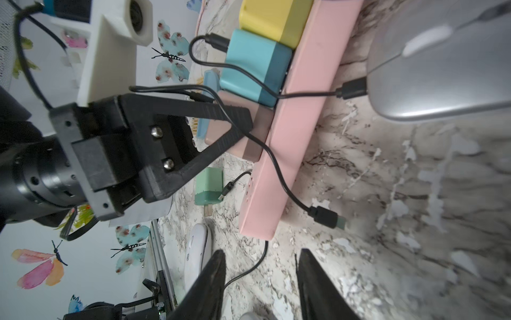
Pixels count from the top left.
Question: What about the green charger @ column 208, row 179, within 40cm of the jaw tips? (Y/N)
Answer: Y

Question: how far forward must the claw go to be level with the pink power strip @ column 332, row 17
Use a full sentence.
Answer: In the pointing direction, the distance still to close between the jaws and the pink power strip @ column 332, row 17 is 74mm.

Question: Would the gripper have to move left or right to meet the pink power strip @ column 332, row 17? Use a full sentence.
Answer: With respect to the fingers, the pink power strip @ column 332, row 17 is located on the right.

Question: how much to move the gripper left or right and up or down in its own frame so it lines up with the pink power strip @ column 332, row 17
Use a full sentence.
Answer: The sideways and vertical offset from the gripper's axis to the pink power strip @ column 332, row 17 is 46mm to the right and 112mm up.

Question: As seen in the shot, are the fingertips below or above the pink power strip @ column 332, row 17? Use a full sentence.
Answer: The fingertips appear below the pink power strip @ column 332, row 17 in the shot.

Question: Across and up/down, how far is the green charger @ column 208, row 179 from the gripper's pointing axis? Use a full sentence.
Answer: To line the gripper up with the green charger @ column 208, row 179 in its own frame, it should move 67mm to the left and 44mm down.

